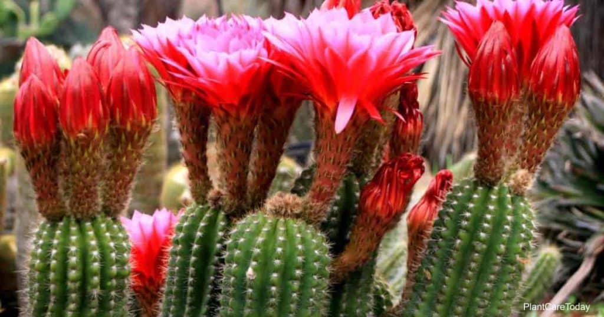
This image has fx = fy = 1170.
the red flower bud at (495, 101) real width (centimeters): 3
the green cactus pad at (274, 268) width, estimated (centimeters): 6
approx. length of the red flower bud at (495, 101) (centimeters): 10
